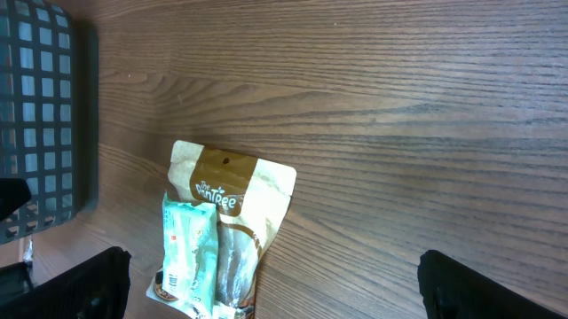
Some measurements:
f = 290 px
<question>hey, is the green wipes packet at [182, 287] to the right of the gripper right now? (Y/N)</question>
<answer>N</answer>
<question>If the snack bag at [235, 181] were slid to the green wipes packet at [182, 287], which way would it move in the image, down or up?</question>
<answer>down</answer>
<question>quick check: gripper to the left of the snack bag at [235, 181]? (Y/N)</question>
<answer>N</answer>
